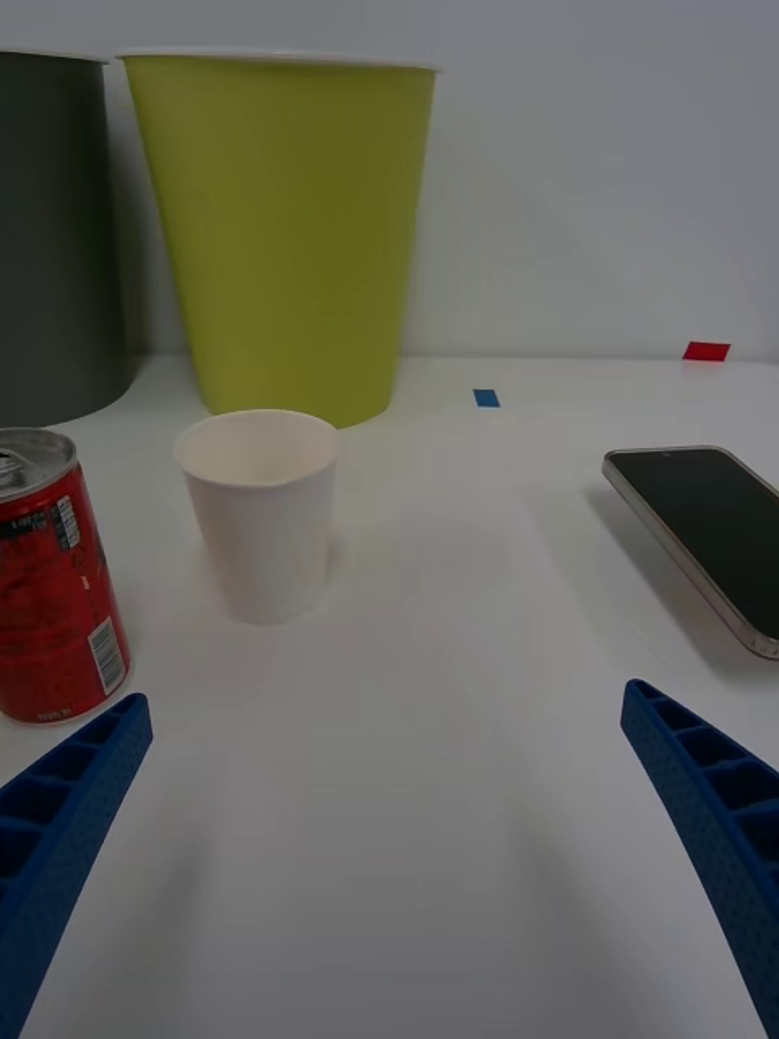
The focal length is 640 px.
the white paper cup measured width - 5.7 centimeters
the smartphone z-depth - 31.8 centimeters
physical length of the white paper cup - 9.9 centimeters
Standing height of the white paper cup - 8.2 centimeters
